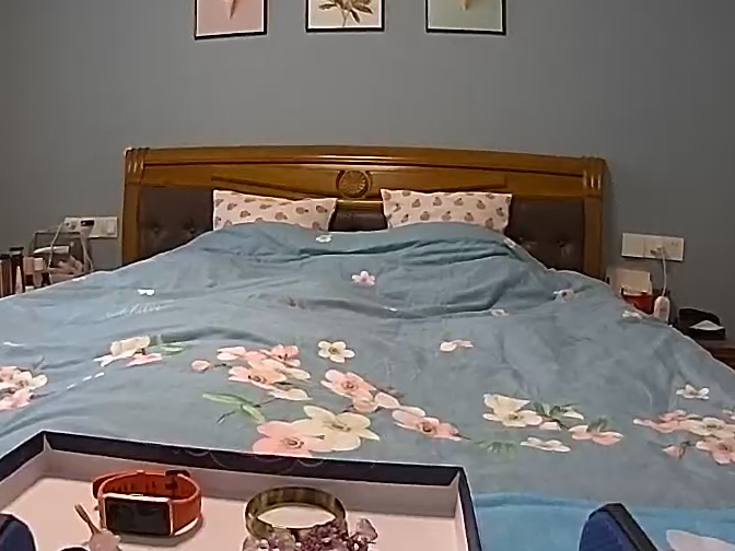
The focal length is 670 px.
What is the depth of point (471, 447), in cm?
72.1
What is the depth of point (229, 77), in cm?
245.2
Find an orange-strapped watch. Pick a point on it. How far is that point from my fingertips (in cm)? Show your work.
Where the fingertips would meet: pixel (309, 518), depth ≈ 12.9 cm
Orange-strapped watch: pixel (139, 501), depth ≈ 37.8 cm
Forward = object depth - fingertip depth = 37.8 - 12.9 = 24.9 cm
Right of the fingertips ≈ -9.8 cm
Down from the fingertips ≈ 6.2 cm
Total distance = sqrt(forward^2 + right^2 + down^2) = sqrt(24.9^2 + (-9.8)^2 + 6.2^2) = 27.5 cm
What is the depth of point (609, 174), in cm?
223.9
